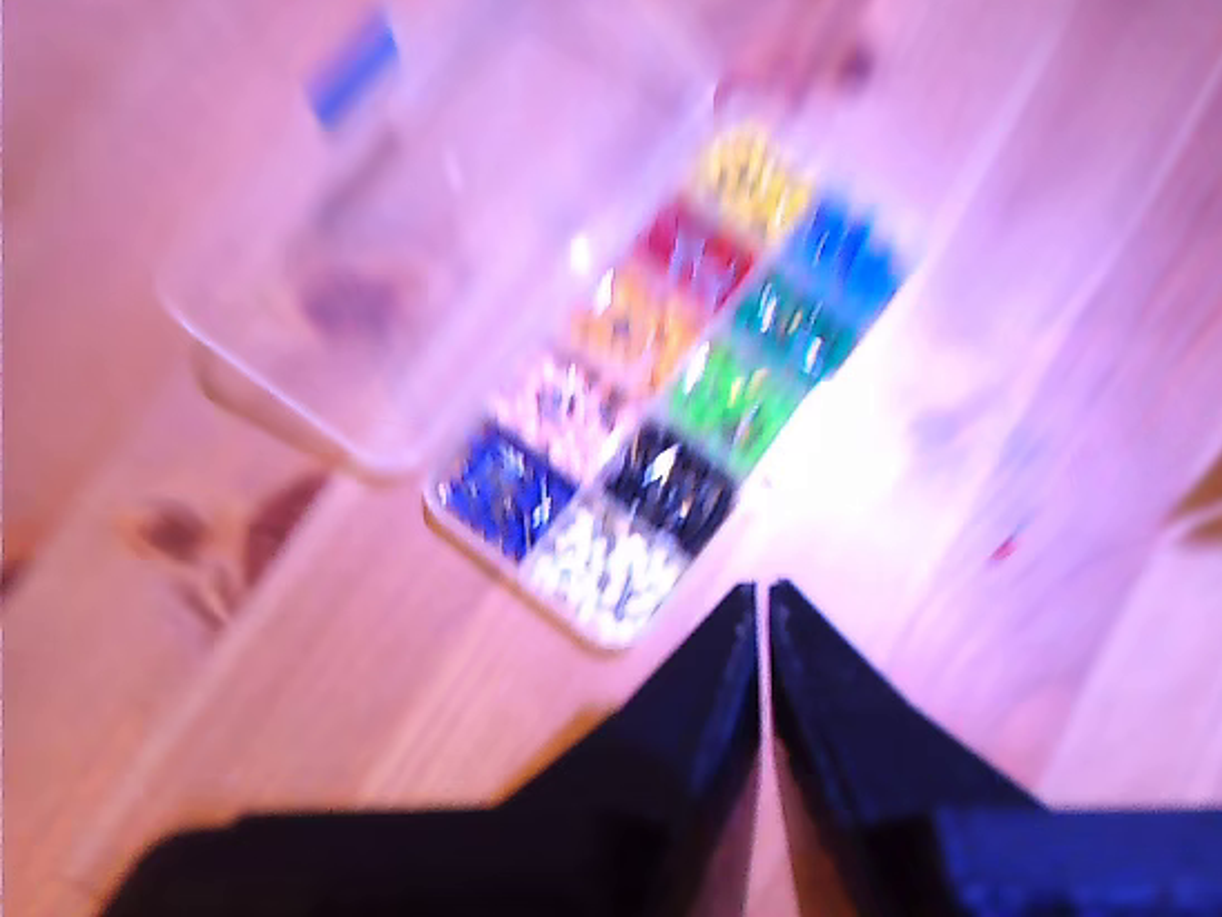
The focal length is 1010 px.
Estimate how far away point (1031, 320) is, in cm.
30.4
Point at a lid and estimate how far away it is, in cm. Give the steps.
Location: (398, 253)
Edge pixels: (365, 112), (578, 295)
Size in the image = sqrt((578 - 365)**2 + (295 - 112)**2) = 281 px
Physical size ~ 8.4 cm
Distance = focal length * physical size / size in the image = 1010 * 8.4 / 281 = 30.2 cm
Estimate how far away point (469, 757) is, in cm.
25.8
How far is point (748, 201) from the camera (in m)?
0.302
